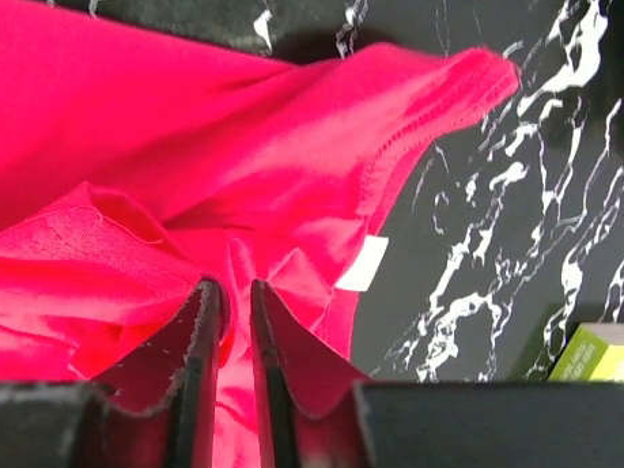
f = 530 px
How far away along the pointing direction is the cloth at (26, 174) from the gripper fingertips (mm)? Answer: The forward distance from the fingertips along the approach axis to the cloth at (26, 174) is 45 mm.
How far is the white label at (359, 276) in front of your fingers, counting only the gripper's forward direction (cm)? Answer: The gripper's remaining advance to be level with the white label at (359, 276) is 5.3 cm.
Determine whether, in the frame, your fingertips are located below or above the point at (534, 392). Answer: The fingertips appear above the point at (534, 392) in the frame.
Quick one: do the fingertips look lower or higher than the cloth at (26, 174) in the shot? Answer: The fingertips are lower in the shot.
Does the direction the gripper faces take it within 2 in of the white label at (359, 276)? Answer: no
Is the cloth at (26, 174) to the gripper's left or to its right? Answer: Relative to the gripper, the cloth at (26, 174) is on the left.
